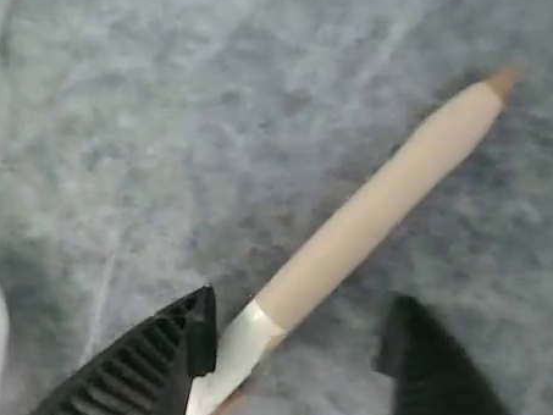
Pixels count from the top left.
Query: I want to know how far point [495, 304] is from the camera.
Result: 15.8 cm
Query: What distance is the beige pencil at [375, 212] from the camera at?
Result: 14.8 cm
Query: What's the range from the camera to point [43, 147]?
Result: 17.3 cm
Query: Find the depth of point [536, 298].
Result: 15.8 cm
Query: Estimate depth: point [29, 330].
Result: 17.3 cm
Query: how far is the beige pencil at [375, 212] from point [29, 330] in real life
Result: 11.4 cm
Query: Depth estimate for point [241, 308], please.
Result: 16.9 cm
